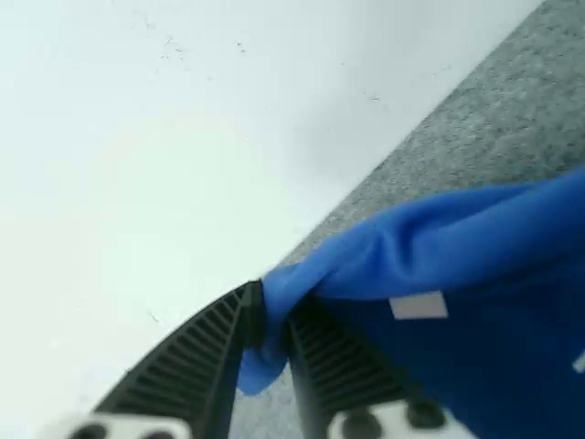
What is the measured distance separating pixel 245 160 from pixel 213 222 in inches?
2.15

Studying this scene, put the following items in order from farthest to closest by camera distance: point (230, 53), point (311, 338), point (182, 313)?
point (182, 313)
point (230, 53)
point (311, 338)

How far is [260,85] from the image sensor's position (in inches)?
9.53

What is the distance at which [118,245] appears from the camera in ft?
0.933

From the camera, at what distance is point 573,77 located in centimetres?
22.2

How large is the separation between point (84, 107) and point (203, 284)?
167 millimetres

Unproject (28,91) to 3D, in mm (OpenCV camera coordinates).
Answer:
(-129, -63, 203)

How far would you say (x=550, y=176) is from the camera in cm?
21.2

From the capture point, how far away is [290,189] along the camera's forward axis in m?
0.299

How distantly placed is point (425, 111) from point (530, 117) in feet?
0.225

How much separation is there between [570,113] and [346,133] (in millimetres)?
127

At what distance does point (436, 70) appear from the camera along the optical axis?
0.270 metres

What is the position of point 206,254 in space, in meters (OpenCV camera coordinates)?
(-0.065, 0.026, 0.315)

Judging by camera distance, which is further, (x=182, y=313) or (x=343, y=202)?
(x=182, y=313)

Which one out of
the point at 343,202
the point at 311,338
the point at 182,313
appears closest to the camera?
the point at 311,338

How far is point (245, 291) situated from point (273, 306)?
1.0 centimetres

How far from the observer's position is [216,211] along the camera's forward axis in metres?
0.292

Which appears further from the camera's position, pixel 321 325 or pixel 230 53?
pixel 230 53

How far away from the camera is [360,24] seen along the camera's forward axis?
0.239 metres

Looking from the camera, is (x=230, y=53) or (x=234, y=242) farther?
(x=234, y=242)

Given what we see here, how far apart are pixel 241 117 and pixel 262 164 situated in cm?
3.8

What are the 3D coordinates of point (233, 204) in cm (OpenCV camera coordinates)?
(-4.1, -1.1, 29.2)

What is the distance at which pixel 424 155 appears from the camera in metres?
0.270
